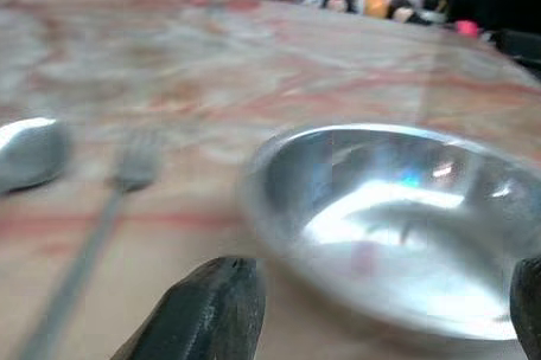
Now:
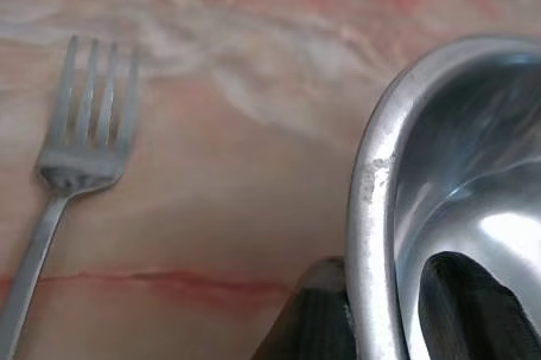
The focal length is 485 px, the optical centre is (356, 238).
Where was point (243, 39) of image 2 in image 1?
[220, 132]
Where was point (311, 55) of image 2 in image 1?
[261, 136]
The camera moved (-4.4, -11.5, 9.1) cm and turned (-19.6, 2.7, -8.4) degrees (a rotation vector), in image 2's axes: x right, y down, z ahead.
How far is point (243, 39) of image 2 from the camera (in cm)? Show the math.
Same point in image 1: (220, 132)
Lens distortion: small
Without the rotation = (220, 132) rotated by (19.6, -2.7, 8.4) degrees = (204, -93)
Parallax in y = -93 - 39 = -132 px
Pixels from centre = -93 - 238 = -331 px
Depth = (focal length × move down - pixels from centre × move ahead) / parallax = (485 × (-11.5) - (-331) × 9.1) / (-132) = (-5577.5 - (-3012.1)) / (-132) = -2565.4 / (-132) = 19.4 cm
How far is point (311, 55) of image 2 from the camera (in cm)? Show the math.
Same point in image 1: (261, 136)
Lens distortion: small
Without the rotation = (261, 136) rotated by (19.6, -2.7, 8.4) degrees = (252, -79)
Parallax in y = -79 - 55 = -134 px
Pixels from centre = -79 - 238 = -317 px
Depth = (focal length × move down - pixels from centre × move ahead) / parallax = (485 × (-11.5) - (-317) × 9.1) / (-134) = (-5577.5 - (-2884.7)) / (-134) = -2692.8 / (-134) = 20.1 cm
